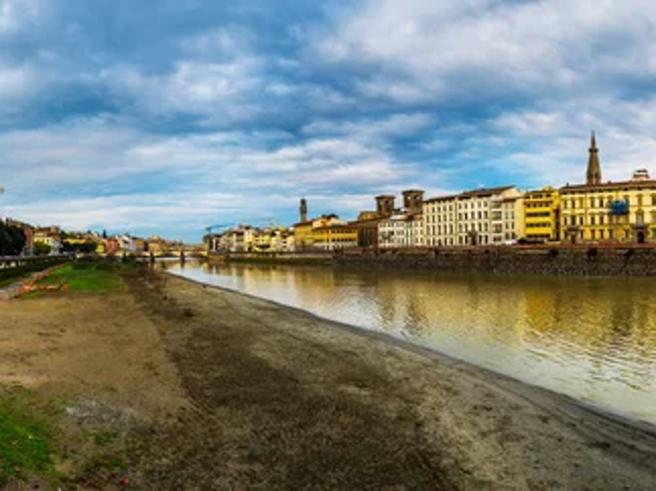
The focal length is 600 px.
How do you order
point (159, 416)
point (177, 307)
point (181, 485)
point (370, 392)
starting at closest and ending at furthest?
point (181, 485), point (159, 416), point (370, 392), point (177, 307)

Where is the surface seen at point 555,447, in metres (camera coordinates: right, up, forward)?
(4.87, -4.33, 12.23)

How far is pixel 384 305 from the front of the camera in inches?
1926

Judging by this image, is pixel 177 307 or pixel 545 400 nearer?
pixel 545 400

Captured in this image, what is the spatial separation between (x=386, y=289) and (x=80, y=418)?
185 ft

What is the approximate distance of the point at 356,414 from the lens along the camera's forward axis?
574 inches

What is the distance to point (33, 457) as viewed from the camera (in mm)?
10835

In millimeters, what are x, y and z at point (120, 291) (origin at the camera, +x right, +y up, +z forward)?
(-18284, -4144, 57107)

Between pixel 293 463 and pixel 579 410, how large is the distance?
8021 millimetres

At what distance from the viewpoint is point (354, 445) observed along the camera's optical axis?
488 inches

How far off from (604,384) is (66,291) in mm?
47385

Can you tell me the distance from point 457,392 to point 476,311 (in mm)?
25192

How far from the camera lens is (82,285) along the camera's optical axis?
6315 centimetres

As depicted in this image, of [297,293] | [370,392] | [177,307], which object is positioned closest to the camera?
[370,392]

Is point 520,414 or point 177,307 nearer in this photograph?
point 520,414

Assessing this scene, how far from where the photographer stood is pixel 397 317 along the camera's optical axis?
131 ft

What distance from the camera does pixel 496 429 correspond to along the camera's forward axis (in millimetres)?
13496

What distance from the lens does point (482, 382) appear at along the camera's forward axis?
18.2 m

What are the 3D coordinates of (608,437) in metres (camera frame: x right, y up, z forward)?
(6.35, -4.37, 12.81)

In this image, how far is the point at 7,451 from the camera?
10.7 meters

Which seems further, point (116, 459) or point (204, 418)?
point (204, 418)

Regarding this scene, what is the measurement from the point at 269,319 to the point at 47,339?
518 inches

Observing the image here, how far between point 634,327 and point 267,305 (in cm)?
2652
